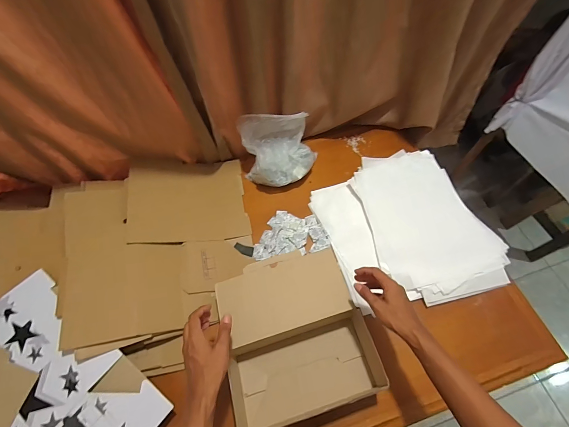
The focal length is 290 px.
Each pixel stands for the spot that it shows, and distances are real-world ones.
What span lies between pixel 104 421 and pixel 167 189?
21.27 inches

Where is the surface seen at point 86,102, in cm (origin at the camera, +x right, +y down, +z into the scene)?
(-40.6, -22.9, 59.4)

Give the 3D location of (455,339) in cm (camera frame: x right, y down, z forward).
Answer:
(38.7, 28.4, 65.4)

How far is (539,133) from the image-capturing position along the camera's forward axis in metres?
0.864

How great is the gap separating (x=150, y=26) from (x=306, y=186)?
53.2cm

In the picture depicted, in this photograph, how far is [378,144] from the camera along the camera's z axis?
955mm

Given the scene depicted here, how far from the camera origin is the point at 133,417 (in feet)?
1.832

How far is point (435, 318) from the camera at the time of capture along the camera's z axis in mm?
675

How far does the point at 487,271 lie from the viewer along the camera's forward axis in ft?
2.303

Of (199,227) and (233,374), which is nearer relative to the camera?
(233,374)

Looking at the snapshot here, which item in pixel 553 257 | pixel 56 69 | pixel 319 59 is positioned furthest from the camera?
pixel 553 257

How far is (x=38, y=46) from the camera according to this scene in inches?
19.15

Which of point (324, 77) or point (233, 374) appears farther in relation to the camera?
point (324, 77)

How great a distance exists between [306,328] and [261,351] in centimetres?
11.3

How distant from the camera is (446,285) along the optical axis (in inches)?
27.23

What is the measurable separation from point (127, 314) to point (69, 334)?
105 millimetres

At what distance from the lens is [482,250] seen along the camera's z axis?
726 mm

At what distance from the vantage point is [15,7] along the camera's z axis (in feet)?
1.437

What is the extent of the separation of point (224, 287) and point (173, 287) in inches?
5.51

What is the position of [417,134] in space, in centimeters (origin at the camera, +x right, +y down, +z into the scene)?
(42.0, -24.9, 91.1)

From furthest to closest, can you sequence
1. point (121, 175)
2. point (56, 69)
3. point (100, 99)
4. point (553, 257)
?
point (553, 257) > point (121, 175) > point (100, 99) > point (56, 69)

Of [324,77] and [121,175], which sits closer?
[324,77]

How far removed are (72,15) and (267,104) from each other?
0.423m
